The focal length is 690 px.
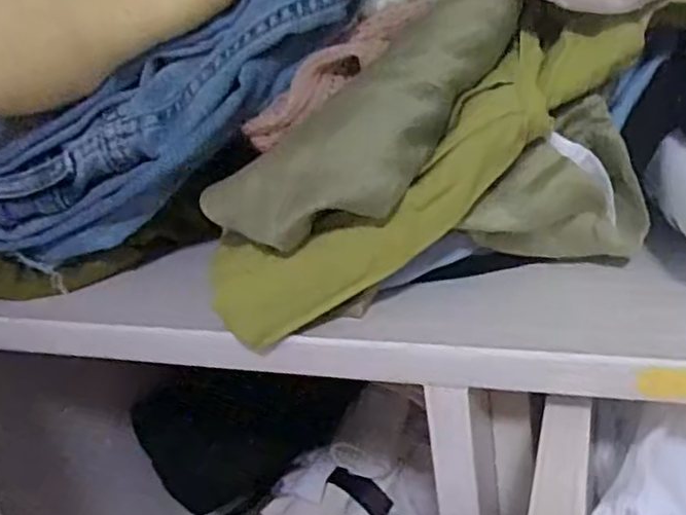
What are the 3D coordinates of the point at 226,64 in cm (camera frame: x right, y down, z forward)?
(-5.5, -9.3, 33.1)

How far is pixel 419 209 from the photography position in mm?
299

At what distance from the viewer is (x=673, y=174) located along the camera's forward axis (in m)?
0.307

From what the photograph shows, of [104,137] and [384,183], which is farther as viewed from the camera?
[104,137]

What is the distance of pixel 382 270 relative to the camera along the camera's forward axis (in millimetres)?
308

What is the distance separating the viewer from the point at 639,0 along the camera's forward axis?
0.288 meters

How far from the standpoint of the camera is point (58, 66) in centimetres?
33.6

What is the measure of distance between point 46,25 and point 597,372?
0.937 feet

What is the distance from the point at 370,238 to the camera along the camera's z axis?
0.302m

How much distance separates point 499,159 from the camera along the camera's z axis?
303mm

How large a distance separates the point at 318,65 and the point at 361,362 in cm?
14.6

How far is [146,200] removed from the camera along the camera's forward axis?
0.367m

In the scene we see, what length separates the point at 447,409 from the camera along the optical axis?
0.296m

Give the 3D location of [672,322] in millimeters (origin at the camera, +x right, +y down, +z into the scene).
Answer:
(151, 29, 309)

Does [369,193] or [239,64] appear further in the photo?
[239,64]

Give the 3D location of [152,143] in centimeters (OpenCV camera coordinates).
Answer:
(-9.4, -5.7, 35.0)

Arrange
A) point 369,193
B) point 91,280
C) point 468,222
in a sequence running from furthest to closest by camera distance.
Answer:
point 91,280 > point 468,222 > point 369,193

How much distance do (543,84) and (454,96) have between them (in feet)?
0.133

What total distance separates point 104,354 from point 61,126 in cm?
11.6

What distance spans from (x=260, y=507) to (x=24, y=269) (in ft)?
1.189

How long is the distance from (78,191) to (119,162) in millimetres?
28

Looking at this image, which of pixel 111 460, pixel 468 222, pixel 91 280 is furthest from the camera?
pixel 111 460

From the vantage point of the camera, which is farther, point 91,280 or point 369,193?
point 91,280
